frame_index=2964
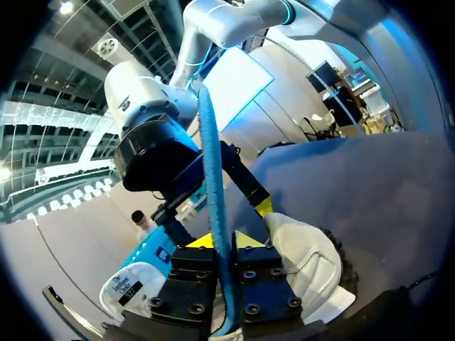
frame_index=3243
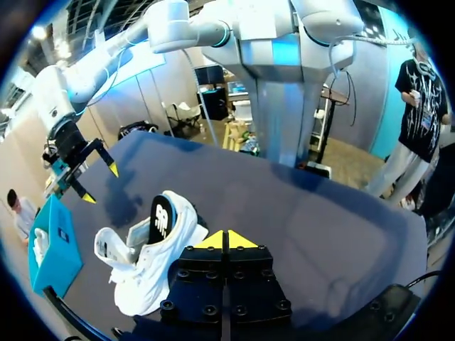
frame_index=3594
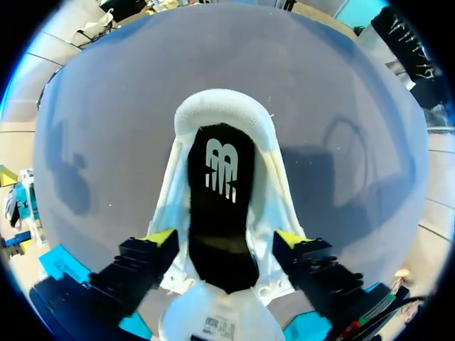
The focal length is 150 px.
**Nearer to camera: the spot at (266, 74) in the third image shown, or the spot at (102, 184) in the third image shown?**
The spot at (266, 74) in the third image shown

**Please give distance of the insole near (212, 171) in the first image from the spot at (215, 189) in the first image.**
10 mm

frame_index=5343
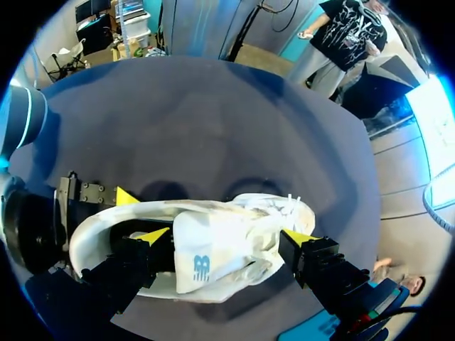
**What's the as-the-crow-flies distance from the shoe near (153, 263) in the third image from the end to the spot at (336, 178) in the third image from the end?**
1683 mm

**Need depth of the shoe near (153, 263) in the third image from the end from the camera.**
198 mm

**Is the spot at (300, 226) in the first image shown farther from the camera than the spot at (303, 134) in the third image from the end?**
Nope

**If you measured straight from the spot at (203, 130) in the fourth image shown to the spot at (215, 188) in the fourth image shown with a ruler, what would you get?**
92 mm

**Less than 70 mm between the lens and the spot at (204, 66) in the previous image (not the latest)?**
Nope

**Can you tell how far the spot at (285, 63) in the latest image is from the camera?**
1651 mm

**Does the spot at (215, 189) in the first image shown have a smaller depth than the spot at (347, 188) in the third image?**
Yep

